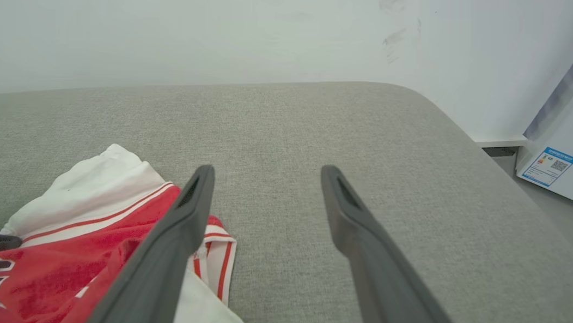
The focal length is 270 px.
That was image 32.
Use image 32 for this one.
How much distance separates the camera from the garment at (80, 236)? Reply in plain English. The garment at (80, 236) sits about 7.3 in away.
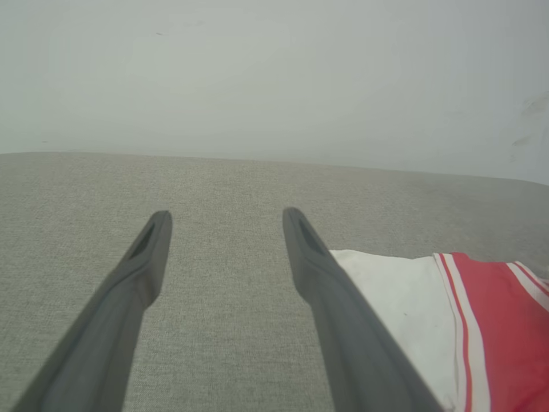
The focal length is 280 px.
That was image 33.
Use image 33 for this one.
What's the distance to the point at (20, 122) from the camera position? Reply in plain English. I'd say 20.4 in.
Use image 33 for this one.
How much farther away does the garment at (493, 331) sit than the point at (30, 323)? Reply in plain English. Just about 2.4 in.
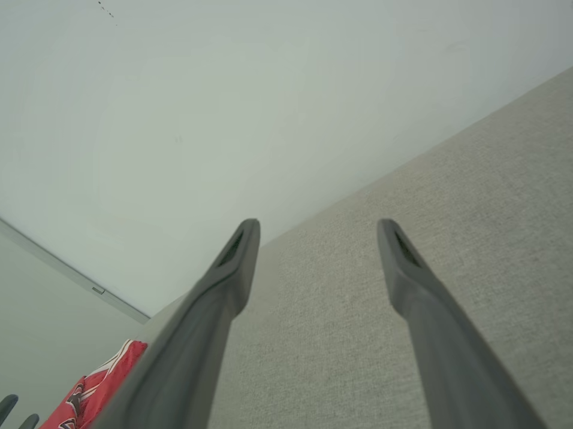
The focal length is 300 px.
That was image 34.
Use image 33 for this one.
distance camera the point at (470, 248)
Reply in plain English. Estimated at 13.4 in.
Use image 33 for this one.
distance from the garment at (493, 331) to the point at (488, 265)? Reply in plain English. Somewhere around 3.5 in.
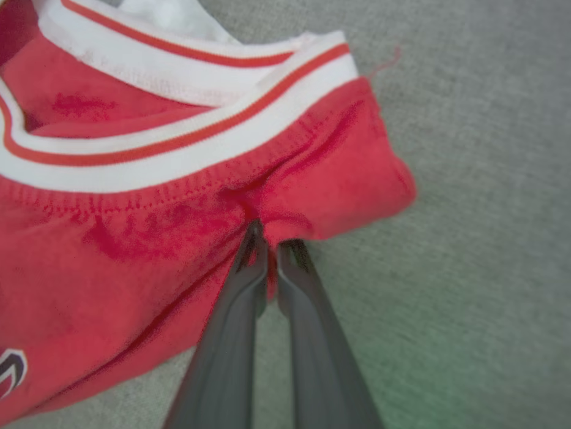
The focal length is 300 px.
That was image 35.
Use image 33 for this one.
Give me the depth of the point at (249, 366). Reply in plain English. Roughly 7.7 in.
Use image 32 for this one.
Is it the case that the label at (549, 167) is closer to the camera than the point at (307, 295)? nope
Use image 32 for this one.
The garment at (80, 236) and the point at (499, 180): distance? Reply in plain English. ~16.0 in
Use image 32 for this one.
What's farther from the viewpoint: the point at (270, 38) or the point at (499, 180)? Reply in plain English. The point at (270, 38), it's more distant.
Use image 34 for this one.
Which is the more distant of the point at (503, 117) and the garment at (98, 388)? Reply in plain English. That's the garment at (98, 388).
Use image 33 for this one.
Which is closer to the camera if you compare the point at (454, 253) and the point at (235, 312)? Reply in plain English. The point at (235, 312) is closer.
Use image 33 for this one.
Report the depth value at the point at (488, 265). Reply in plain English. 12.3 in, roughly.
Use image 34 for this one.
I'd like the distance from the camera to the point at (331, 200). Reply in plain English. 26.8 in or so.
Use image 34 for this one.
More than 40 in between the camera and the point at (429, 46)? nope
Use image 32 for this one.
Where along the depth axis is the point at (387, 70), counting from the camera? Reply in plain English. 25.3 in or so.
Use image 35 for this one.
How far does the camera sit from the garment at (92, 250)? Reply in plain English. About 3.6 in from the camera.
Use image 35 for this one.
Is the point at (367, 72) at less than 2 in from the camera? nope
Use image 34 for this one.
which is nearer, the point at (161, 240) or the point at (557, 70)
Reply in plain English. Looks like the point at (557, 70).
